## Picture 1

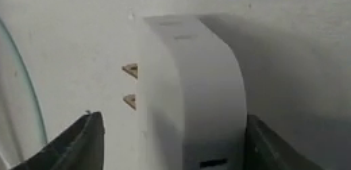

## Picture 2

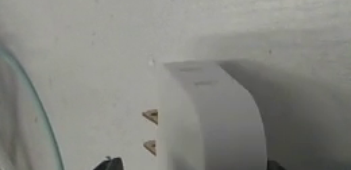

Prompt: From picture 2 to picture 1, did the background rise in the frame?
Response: yes

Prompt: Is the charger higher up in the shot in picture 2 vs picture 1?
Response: no

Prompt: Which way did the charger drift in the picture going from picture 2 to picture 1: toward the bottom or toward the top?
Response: toward the top

